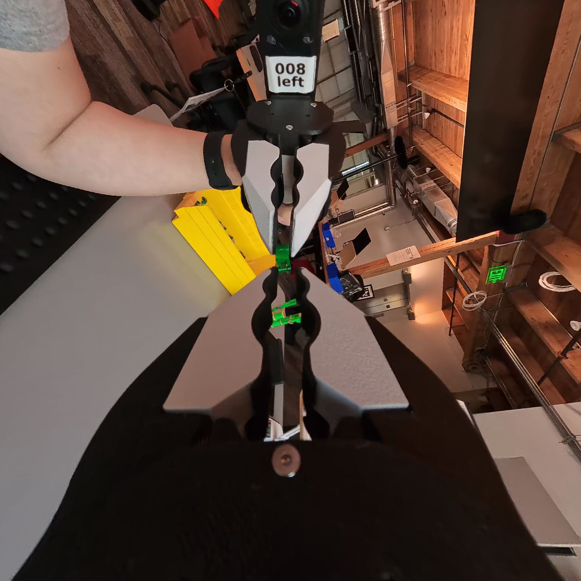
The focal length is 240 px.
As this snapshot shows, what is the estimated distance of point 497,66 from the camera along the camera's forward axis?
2.07 metres

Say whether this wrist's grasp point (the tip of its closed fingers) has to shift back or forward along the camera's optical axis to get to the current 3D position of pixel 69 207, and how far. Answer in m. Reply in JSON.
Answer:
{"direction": "forward", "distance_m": 0.159}

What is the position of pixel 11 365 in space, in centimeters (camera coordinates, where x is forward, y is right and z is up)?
(23.9, -27.4, -7.4)

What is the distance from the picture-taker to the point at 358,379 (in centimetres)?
7.1

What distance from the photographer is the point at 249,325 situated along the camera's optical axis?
0.300 feet

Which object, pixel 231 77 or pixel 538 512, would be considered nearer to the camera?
pixel 231 77

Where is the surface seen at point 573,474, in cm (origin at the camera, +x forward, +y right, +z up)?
(299.3, 347.3, -226.5)

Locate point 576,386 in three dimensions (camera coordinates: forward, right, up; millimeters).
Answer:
(3473, 4077, -1365)

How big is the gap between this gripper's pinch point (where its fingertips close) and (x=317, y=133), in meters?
0.12

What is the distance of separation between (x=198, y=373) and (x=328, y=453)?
0.141 feet

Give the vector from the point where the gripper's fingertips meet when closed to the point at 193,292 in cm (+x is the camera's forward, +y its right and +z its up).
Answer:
(36.8, -20.5, -1.8)

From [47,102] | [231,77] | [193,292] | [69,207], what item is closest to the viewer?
[47,102]

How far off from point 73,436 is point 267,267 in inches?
22.09

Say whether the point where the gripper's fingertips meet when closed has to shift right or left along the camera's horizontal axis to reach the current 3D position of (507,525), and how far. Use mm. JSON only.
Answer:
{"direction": "right", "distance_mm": 41}

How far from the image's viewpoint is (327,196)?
174 millimetres

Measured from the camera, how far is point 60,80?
23.8 centimetres

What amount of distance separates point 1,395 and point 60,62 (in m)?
0.32

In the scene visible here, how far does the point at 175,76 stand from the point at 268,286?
2925 millimetres

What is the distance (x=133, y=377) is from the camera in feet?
1.15

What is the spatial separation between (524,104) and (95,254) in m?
3.53

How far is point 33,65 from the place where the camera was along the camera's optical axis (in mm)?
214

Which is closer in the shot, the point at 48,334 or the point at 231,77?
the point at 48,334

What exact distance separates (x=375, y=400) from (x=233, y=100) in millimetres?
2128

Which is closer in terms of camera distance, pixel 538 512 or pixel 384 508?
pixel 384 508

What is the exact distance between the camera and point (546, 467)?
3131 millimetres

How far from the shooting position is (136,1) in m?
1.84

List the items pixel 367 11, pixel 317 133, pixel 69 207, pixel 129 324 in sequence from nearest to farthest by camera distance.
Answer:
pixel 317 133, pixel 69 207, pixel 129 324, pixel 367 11
